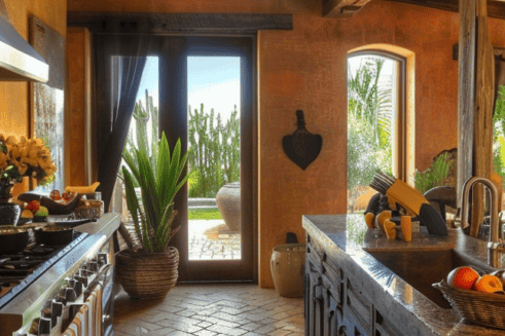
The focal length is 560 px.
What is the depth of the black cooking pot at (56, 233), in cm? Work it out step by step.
Opposite edges: (35, 236), (73, 232)
Physical size ≈ 17.9 cm
Size in the image = √((73 − 35)² + (236 − 232)²) = 38 px
Depth = focal length × physical size ÷ size in the image = 560 × 17.9 ÷ 38 = 263.8 cm
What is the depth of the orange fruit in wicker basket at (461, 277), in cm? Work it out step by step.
Opposite edges: (447, 276), (480, 276)
Physical size ≈ 7.7 cm
Size in the image = 480 − 447 = 33 px
Depth = focal length × physical size ÷ size in the image = 560 × 7.7 ÷ 33 = 130.7 cm
